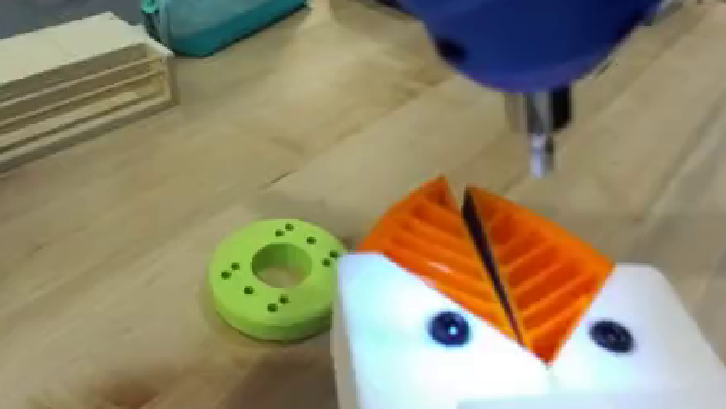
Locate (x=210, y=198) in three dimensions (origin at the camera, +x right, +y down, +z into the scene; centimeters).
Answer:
(-11.4, -0.4, 43.7)

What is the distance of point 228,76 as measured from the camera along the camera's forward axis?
1.908ft

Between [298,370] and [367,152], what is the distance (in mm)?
219

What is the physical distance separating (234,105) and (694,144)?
0.420 meters

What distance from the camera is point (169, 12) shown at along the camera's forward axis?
22.38 inches

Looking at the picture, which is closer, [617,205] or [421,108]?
[617,205]

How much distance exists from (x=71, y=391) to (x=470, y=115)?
403mm

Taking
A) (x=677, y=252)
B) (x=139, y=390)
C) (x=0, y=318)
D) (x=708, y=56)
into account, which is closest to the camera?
(x=139, y=390)

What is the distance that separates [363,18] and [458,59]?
0.655 meters

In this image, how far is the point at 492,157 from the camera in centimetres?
51.3

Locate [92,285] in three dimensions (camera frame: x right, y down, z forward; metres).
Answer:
(-0.169, 0.050, 0.364)

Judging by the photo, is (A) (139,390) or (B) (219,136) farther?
(B) (219,136)

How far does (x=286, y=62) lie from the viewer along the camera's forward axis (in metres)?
0.614

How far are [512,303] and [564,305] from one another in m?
0.011

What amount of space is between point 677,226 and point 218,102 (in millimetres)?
394

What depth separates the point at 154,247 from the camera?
0.393m

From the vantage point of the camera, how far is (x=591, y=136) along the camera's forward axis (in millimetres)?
553

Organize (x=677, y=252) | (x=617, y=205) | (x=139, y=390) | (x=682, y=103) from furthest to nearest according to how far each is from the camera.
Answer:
1. (x=682, y=103)
2. (x=617, y=205)
3. (x=677, y=252)
4. (x=139, y=390)

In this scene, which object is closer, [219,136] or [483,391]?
[483,391]

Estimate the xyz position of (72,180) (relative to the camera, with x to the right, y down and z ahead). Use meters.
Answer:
(-0.220, -0.018, 0.439)

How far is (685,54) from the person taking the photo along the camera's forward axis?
709mm

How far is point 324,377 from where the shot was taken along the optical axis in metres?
0.331

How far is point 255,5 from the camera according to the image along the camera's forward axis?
0.648 meters
